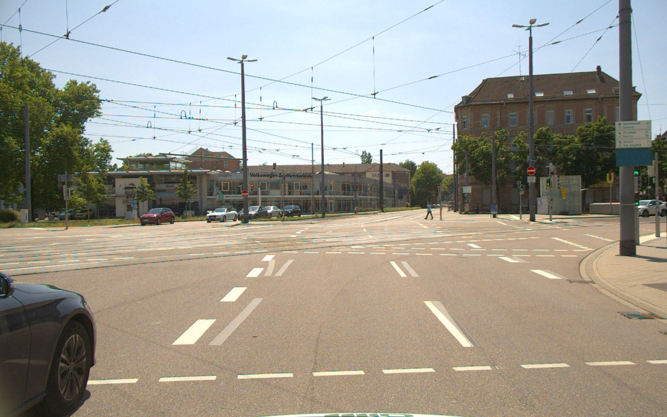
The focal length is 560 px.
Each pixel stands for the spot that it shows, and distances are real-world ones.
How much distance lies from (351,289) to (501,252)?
8.62m

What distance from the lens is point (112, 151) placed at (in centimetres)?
7302

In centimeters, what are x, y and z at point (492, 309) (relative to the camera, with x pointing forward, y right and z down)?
(854, 234, 151)

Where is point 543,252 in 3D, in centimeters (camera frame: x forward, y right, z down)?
(1688, 616, 136)

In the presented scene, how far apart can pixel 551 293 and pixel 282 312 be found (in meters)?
4.81

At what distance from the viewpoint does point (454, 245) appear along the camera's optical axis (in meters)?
19.8

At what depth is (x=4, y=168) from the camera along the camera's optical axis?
58.3m

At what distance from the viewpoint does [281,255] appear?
53.3ft

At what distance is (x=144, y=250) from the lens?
741 inches

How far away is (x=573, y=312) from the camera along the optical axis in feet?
27.6

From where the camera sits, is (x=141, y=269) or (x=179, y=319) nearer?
(x=179, y=319)

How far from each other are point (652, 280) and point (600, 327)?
485 cm

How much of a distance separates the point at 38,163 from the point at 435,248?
58.9m

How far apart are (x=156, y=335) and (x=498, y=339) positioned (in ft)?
13.3

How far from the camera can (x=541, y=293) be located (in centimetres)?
1005

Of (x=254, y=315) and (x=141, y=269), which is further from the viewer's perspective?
(x=141, y=269)

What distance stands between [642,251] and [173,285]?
13.5 metres

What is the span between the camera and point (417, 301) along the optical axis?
921cm

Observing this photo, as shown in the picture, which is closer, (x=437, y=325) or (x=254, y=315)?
(x=437, y=325)

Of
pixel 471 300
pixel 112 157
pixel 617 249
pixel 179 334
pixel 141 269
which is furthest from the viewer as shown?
pixel 112 157

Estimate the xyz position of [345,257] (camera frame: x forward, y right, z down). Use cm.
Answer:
(1572, 17, 141)

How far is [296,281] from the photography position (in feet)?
37.6

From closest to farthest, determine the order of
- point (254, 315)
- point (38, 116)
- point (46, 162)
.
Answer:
point (254, 315), point (38, 116), point (46, 162)
